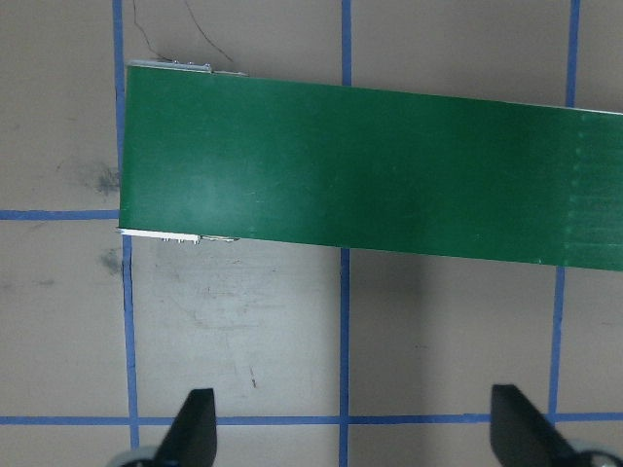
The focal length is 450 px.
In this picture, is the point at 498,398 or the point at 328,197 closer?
the point at 498,398

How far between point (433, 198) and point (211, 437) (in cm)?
33.2

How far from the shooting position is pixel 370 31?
47.7 centimetres

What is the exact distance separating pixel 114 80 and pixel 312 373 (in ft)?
1.268

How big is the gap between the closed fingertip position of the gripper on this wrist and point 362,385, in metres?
0.374

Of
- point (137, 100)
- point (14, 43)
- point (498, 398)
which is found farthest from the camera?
point (14, 43)

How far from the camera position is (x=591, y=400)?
0.519 m

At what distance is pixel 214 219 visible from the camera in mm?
422

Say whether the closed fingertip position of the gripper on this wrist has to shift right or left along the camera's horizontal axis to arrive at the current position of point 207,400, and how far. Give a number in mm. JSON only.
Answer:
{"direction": "left", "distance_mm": 45}

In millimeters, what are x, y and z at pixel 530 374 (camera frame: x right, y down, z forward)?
(245, 162, 515)

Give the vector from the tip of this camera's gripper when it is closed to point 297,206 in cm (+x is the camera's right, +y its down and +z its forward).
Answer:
(-2.9, -8.3, 26.2)

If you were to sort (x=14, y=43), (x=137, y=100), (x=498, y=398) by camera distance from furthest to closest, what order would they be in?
1. (x=14, y=43)
2. (x=137, y=100)
3. (x=498, y=398)

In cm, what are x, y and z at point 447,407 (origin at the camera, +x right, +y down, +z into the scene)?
(15.1, 20.1, 51.7)

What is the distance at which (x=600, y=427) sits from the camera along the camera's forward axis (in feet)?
1.713

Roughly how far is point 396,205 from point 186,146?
0.667 feet

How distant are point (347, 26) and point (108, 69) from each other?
0.844 ft

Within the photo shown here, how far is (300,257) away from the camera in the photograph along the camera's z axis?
0.499m

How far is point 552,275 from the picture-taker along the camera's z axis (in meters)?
0.504

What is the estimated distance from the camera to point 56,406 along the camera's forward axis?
0.511 metres

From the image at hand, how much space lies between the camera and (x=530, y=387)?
1.693 ft

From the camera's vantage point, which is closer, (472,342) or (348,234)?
(348,234)

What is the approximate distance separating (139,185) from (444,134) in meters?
0.288

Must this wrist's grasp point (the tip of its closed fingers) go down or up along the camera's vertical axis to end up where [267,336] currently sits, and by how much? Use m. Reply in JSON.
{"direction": "down", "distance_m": 0.058}

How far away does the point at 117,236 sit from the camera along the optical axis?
19.44 inches

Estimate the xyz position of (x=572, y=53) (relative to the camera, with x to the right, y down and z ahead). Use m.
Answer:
(0.277, -0.193, 0.483)

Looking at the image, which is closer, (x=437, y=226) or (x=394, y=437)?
(x=437, y=226)

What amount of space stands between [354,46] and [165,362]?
405mm
